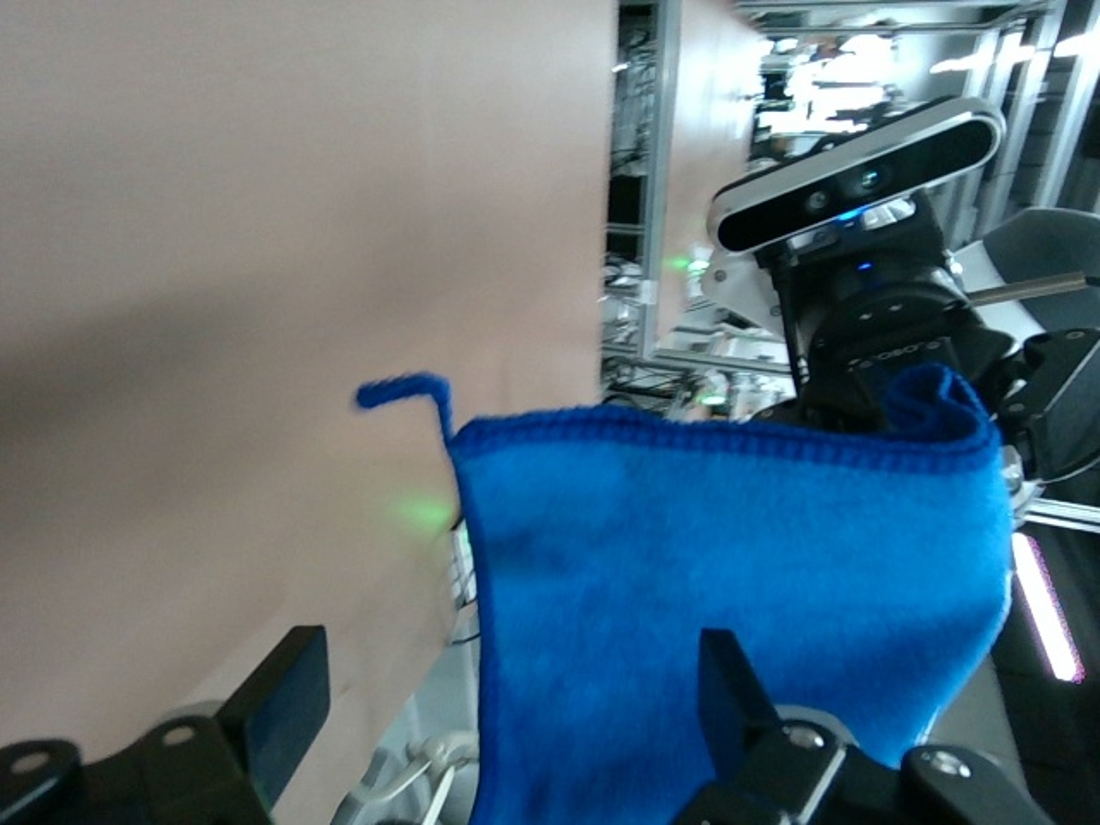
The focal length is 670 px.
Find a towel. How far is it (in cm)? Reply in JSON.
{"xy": [722, 602], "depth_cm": 19.0}
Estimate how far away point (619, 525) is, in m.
0.194
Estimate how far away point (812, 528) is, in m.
0.188
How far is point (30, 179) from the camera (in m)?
0.394
